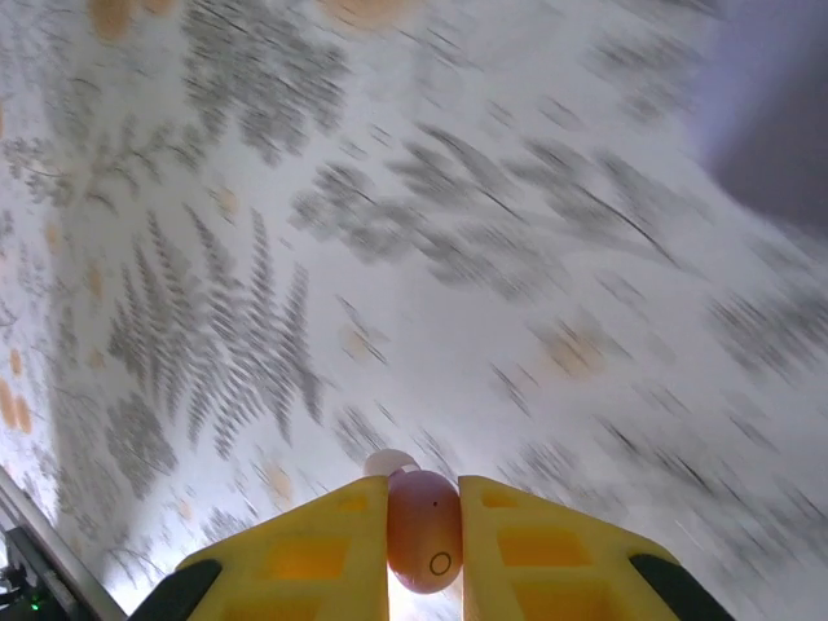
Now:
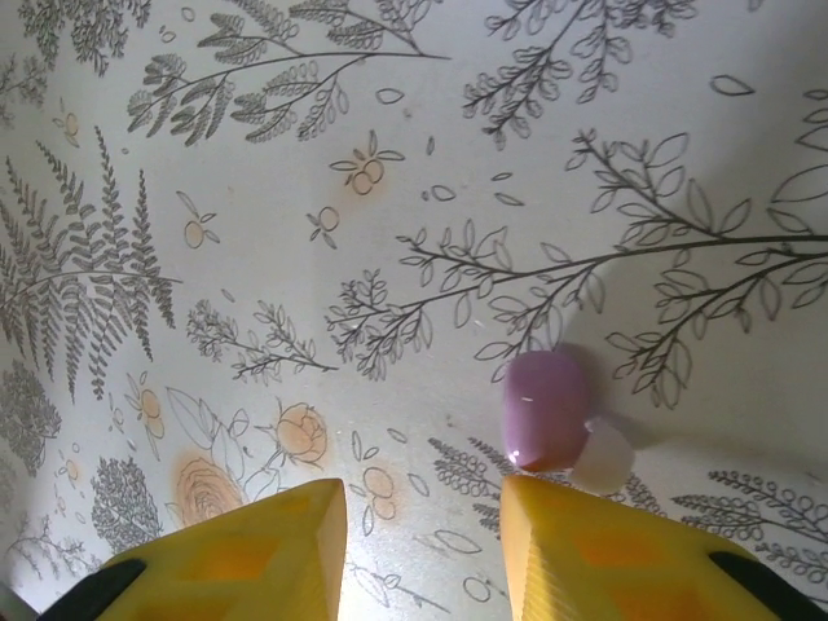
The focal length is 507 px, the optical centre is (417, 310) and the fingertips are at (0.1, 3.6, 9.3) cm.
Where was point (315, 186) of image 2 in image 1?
[509, 345]
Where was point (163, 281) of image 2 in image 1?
[313, 377]
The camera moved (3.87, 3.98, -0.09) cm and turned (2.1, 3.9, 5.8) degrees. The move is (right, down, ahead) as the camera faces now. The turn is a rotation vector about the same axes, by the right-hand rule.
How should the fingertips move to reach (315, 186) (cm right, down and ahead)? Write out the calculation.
Same point in image 1: (509, 345)
Lens distortion: small
With the camera's turn undone = (509, 345) rotated by (-2.1, -3.9, -5.8) degrees = (478, 356)
Shift in y = 356 - 186 = 170 px
Pixels from centre = 356 - 310 = 46 px
Depth = (focal length · move down - pixels from centre · move ahead) / shift = (507 · 3.98 - 46 · (-0.09)) / 170 = (2017.86 - (-4.14)) / 170 = 2022 / 170 = 11.9 cm
Right of the camera = (x - centre x) · depth / focal length = (315 - 417) · 11.9 / 507 = -2.4 cm
Down from the camera = (y - centre y) · depth / focal length = (186 - 310) · 11.9 / 507 = -2.9 cm
From the fingertips = (right, down, depth) - fingertips = (-2.4, -2.9, 11.9) - (0.1, 3.6, 9.3) = (-2.5, -6.5, 2.6) cm
Would the fingertips close on that exact spot? no
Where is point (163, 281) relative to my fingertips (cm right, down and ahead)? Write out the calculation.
Same point in image 1: (313, 377)
Lens distortion: small
With the camera's turn undone = (313, 377) rotated by (-2.1, -3.9, -5.8) degrees = (284, 409)
Shift in y = 409 - 281 = 128 px
Pixels from centre = 409 - 310 = 99 px
Depth = (focal length · move down - pixels from centre · move ahead) / shift = (507 · 3.98 - 99 · (-0.09)) / 128 = (2017.86 - (-8.91)) / 128 = 2026.77 / 128 = 15.8 cm
Right of the camera = (x - centre x) · depth / focal length = (163 - 417) · 15.8 / 507 = -7.9 cm
Down from the camera = (y - centre y) · depth / focal length = (281 - 310) · 15.8 / 507 = -0.9 cm
From the fingertips = (right, down, depth) - fingertips = (-7.9, -0.9, 15.8) - (0.1, 3.6, 9.3) = (-8.0, -4.5, 6.5) cm
Would the fingertips close on that exact spot? no
